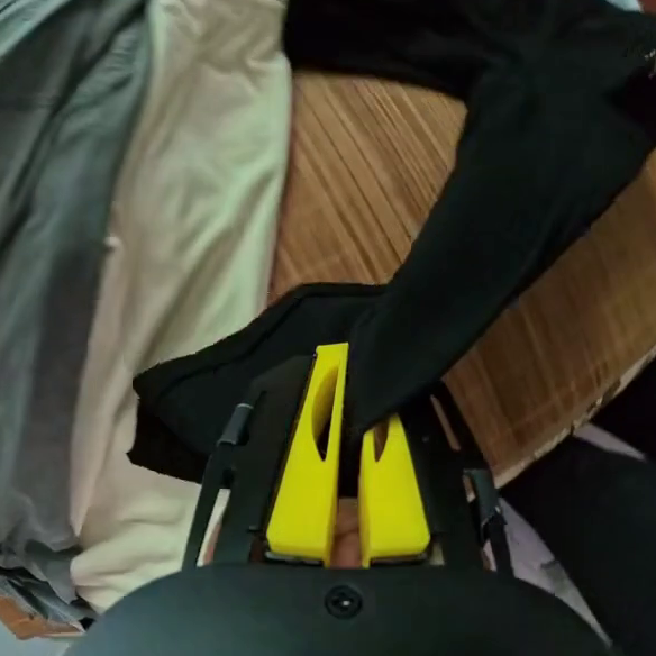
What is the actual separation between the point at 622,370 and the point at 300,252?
21.59 inches

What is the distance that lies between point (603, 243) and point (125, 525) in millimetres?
834

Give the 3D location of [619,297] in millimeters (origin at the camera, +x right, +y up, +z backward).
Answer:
(480, 63, -386)

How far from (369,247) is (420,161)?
0.483 feet

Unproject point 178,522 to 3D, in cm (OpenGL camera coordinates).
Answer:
(-19.7, -24.5, -33.1)

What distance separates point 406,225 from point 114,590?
0.682 metres

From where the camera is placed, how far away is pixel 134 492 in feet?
1.076

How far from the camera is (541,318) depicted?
37.6 cm

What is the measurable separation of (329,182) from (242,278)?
0.530 ft

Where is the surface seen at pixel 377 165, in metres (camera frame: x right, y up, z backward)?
(0.063, 0.212, -0.380)

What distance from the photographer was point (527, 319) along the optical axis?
0.375 m

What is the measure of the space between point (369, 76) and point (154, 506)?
66.2 cm

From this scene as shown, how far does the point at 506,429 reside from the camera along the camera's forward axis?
367 millimetres

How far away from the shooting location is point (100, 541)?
31.4cm

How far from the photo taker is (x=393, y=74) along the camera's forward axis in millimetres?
389

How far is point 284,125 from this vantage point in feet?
1.197

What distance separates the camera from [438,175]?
38.5 cm

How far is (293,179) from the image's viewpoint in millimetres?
374
